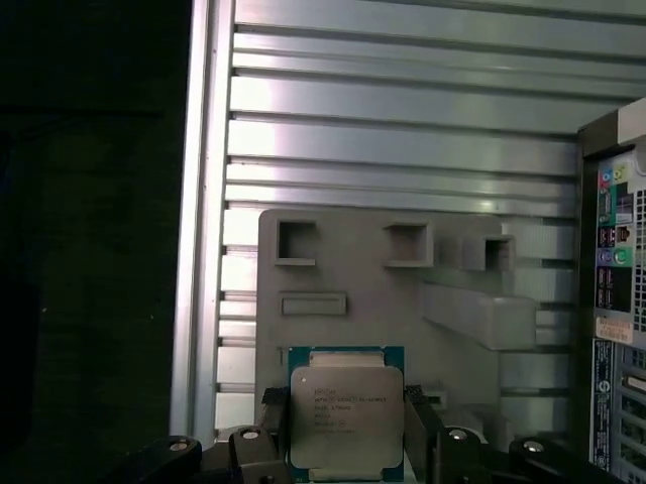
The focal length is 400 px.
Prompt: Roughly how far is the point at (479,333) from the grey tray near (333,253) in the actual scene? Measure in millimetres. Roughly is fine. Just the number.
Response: 154

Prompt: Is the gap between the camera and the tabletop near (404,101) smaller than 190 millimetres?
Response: No

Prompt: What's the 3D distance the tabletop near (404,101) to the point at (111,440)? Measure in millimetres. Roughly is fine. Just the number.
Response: 1249

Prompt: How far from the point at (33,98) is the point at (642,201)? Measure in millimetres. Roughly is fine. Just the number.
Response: 1419

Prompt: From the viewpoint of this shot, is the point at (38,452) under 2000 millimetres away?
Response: Yes

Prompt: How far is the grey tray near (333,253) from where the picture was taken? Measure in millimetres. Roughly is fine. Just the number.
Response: 351

